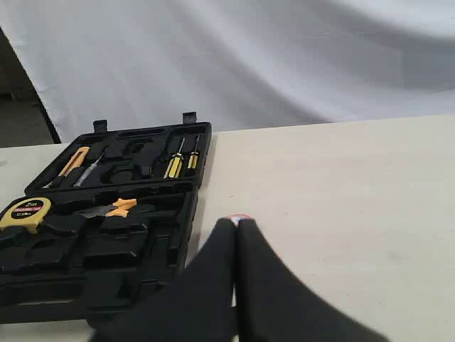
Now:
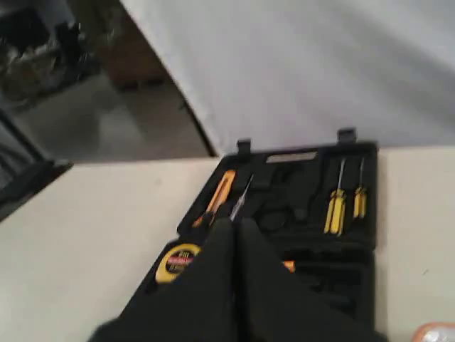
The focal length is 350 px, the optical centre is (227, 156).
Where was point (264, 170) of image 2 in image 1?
[117, 144]
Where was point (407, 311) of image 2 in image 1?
[217, 218]
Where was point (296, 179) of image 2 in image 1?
[145, 148]
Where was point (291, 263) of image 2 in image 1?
[134, 199]
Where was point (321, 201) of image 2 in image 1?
[164, 162]
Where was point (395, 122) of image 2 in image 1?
[232, 127]
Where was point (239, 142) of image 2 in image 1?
[96, 122]
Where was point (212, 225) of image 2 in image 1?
[63, 184]
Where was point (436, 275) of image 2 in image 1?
[240, 197]
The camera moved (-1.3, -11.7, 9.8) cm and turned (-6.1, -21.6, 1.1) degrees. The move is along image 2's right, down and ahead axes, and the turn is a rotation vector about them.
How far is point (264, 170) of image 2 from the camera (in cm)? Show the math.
Match in image 1: (117, 144)
Lens distortion: small
Without the rotation = (117, 144) rotated by (6.1, 21.6, -1.1) degrees = (252, 108)
Disparity in y = 108 − 170 = -62 px
Pixels from centre = 108 − 156 = -48 px
Depth = (focal length × move down − pixels from centre × move ahead) ÷ disparity = (350 × (-11.7) − (-48) × 9.8) ÷ (-62) = (-4095 − (-470.4)) ÷ (-62) = -3624.6 ÷ (-62) = 58.5 cm
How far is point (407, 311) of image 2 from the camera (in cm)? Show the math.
Match in image 1: (217, 218)
Lens distortion: small
Without the rotation = (217, 218) rotated by (6.1, 21.6, -1.1) degrees = (354, 181)
Disparity in y = 181 − 311 = -130 px
Pixels from centre = 181 − 156 = 25 px
Depth = (focal length × move down − pixels from centre × move ahead) ÷ disparity = (350 × (-11.7) − 25 × 9.8) ÷ (-130) = (-4095 − 245) ÷ (-130) = -4340 ÷ (-130) = 33.4 cm
